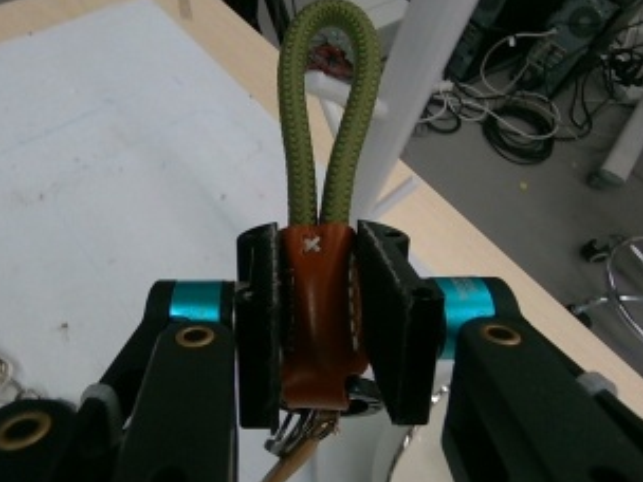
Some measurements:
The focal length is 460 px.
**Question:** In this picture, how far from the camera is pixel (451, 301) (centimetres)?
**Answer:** 8.3

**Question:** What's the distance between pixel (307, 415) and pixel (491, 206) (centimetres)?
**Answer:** 125.8

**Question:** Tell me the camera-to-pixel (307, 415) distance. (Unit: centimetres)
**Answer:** 10.9

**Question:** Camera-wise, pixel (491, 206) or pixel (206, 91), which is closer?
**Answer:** pixel (206, 91)

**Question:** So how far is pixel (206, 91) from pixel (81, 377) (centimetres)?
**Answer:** 28.0

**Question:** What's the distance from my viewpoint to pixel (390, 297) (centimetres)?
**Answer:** 8.5

